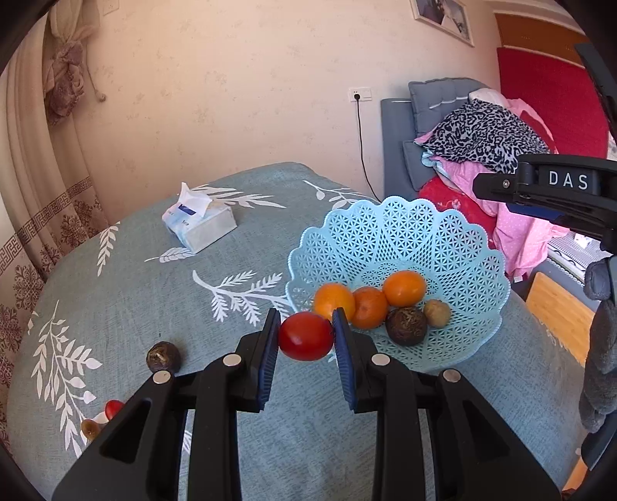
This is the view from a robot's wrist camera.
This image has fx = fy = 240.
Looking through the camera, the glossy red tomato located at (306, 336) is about 9.9 centimetres away.
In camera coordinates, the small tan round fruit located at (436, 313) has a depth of 18.5 centimetres.
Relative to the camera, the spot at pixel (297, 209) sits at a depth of 40.9 centimetres.
